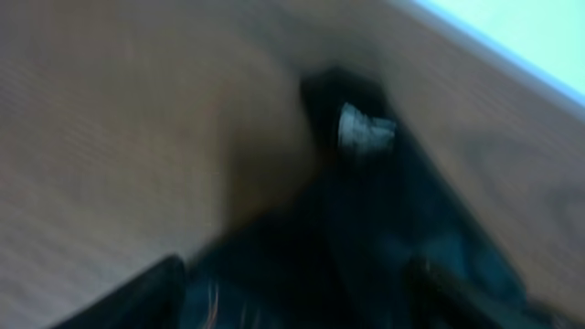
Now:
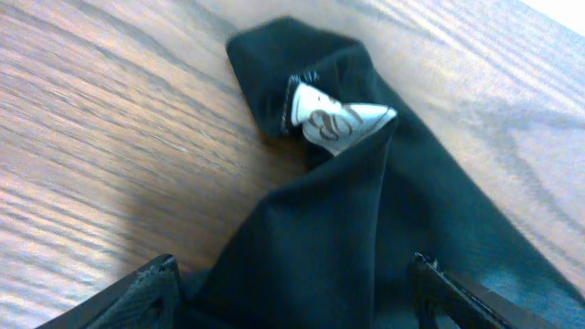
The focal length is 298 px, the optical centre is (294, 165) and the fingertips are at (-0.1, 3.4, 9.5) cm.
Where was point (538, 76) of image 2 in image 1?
[499, 110]
